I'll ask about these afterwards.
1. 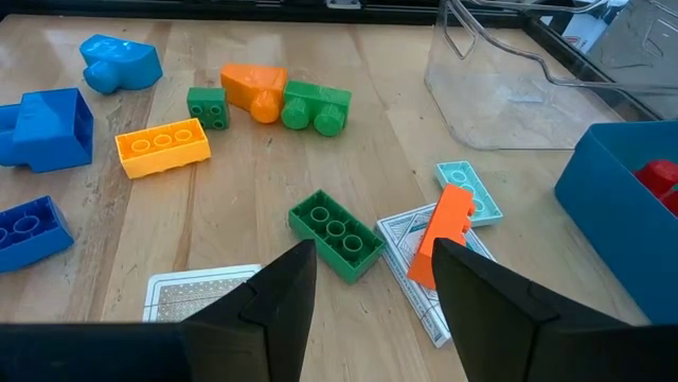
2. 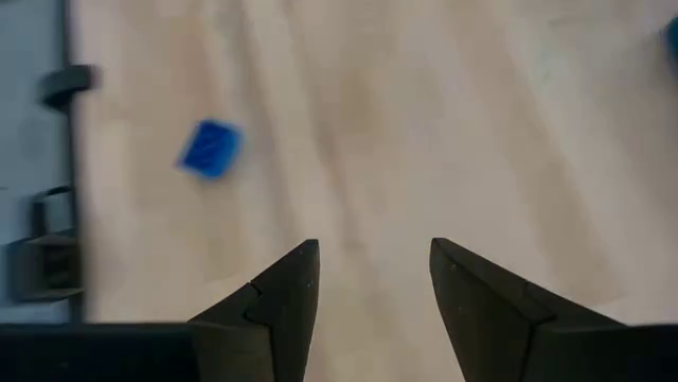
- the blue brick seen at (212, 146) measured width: 4.0cm.
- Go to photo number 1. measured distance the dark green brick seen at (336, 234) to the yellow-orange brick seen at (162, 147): 15.3cm.
